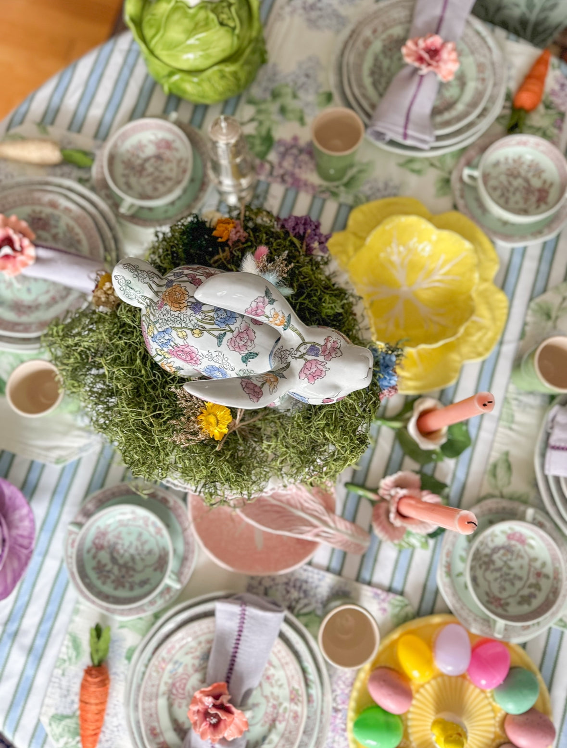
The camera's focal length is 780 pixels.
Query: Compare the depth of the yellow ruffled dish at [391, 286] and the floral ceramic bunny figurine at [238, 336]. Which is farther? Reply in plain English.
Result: Of the yellow ruffled dish at [391, 286] and the floral ceramic bunny figurine at [238, 336], the one farther from the camera is the yellow ruffled dish.
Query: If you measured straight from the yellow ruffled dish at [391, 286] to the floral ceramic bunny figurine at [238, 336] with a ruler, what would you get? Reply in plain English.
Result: The distance from the yellow ruffled dish at [391, 286] to the floral ceramic bunny figurine at [238, 336] is 13.2 inches.
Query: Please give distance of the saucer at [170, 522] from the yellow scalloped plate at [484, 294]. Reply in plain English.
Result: The segment joining the saucer at [170, 522] and the yellow scalloped plate at [484, 294] has a length of 19.0 inches.
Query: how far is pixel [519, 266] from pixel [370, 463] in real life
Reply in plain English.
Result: The Euclidean distance from pixel [370, 463] to pixel [519, 266] measures 12.6 inches.
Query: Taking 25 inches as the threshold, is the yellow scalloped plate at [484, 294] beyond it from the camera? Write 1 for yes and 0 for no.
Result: 1
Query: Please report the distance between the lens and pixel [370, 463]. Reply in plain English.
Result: Pixel [370, 463] sits 38.6 inches from the camera.
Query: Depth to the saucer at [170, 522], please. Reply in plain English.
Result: The camera sees the saucer at [170, 522] at a depth of 37.5 inches.
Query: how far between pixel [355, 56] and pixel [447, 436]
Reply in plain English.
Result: The distance of pixel [355, 56] from pixel [447, 436] is about 20.1 inches.
